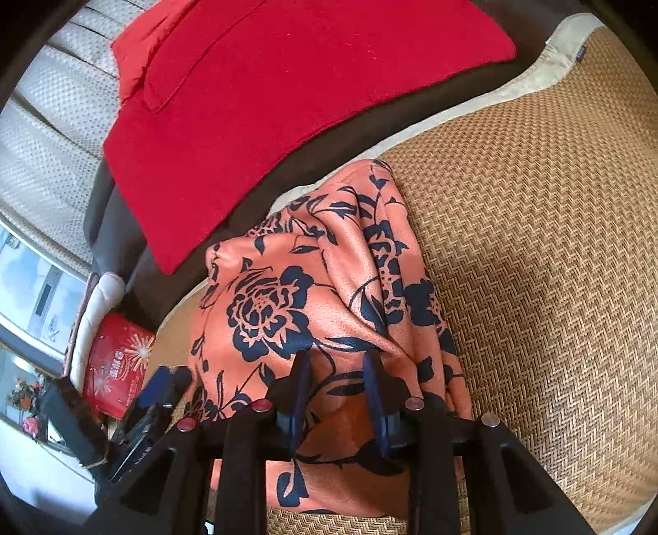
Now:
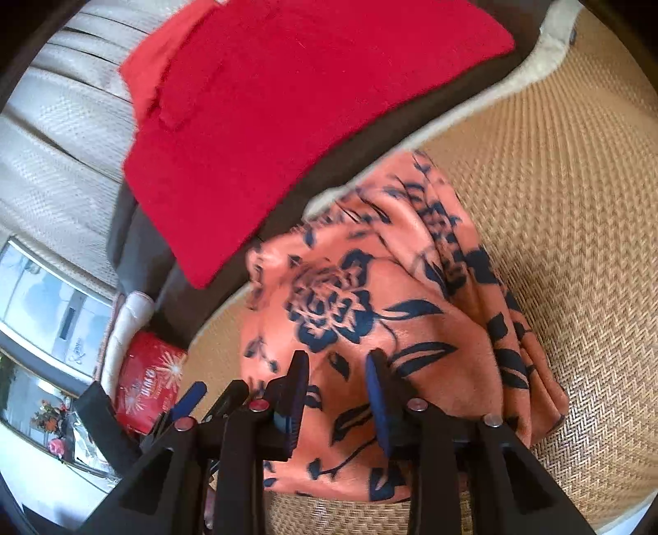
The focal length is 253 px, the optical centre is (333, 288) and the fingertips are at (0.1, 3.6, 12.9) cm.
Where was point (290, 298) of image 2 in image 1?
[232, 303]
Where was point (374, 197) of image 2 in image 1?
[322, 212]
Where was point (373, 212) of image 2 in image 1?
[321, 227]
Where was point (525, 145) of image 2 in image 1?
[502, 162]
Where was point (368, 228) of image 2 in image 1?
[314, 243]
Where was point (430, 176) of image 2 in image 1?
[384, 193]
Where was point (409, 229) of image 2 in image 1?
[350, 253]
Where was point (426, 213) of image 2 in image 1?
[374, 234]
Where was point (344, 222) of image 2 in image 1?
[293, 232]
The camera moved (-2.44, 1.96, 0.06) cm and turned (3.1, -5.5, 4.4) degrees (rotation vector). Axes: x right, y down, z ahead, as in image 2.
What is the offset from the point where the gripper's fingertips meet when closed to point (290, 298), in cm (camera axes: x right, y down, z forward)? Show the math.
Same point in image 1: (232, 303)
Lens distortion: too large to triangulate
Depth ≈ 17.0 cm
Right of the camera = (x − centre x) × depth ÷ focal length = (290 − 333) × 17.0 ÷ 253 = -2.9 cm
Down from the camera = (y − centre y) × depth ÷ focal length = (298 − 288) × 17.0 ÷ 253 = 0.7 cm
Offset = (right, down, depth) − fingertips = (-2.9, 0.7, 17.0) − (0.1, 3.6, 12.9) = (-3.0, -2.9, 4.1) cm
Would the fingertips close on that exact spot? no
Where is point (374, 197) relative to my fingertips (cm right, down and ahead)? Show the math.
Same point in image 1: (322, 212)
Lens distortion: too large to triangulate
Depth ≈ 18.0 cm
Right of the camera ≈ 3.2 cm
Down from the camera ≈ -6.9 cm
Offset = (right, down, depth) − fingertips = (3.2, -6.9, 18.0) − (0.1, 3.6, 12.9) = (3.1, -10.5, 5.1) cm
Would the fingertips close on that exact spot? no
